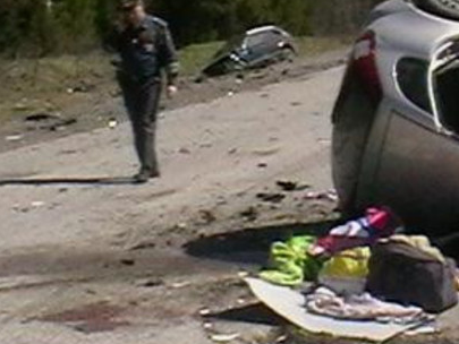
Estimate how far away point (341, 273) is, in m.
9.05
